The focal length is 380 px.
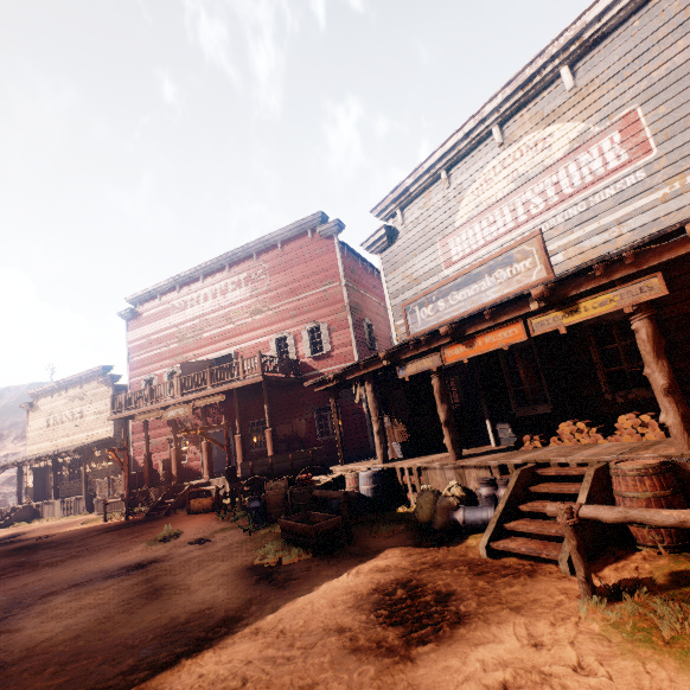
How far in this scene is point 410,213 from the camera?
11502 mm

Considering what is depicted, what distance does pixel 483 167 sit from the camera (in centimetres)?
937

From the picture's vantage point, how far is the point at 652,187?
6496mm

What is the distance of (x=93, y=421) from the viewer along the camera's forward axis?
84.3 ft

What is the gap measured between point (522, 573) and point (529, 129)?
28.6 ft

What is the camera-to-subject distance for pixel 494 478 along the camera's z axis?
265 inches

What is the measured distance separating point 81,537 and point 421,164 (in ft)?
55.6

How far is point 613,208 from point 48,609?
1228cm

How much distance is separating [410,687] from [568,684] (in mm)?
1160

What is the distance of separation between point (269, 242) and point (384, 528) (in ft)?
54.9

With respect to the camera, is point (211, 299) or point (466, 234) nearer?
point (466, 234)

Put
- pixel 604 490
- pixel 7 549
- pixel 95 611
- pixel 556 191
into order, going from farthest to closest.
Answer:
pixel 7 549, pixel 556 191, pixel 95 611, pixel 604 490

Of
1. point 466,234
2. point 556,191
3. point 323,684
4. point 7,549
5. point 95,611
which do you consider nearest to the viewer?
point 323,684

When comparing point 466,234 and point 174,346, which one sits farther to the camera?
point 174,346

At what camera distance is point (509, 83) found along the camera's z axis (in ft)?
27.4

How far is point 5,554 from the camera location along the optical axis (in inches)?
522

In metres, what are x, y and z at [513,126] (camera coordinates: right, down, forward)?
(3.92, -5.08, 8.65)

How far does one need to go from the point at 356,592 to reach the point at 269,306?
54.9 feet

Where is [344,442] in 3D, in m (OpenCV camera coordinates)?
(-0.01, 4.44, 17.34)

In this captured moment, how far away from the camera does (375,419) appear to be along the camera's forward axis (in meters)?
10.2

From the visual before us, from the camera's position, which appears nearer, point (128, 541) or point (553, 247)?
point (553, 247)

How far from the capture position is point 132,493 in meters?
19.3

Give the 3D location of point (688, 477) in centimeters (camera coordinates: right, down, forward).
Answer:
(440, 169, 472)
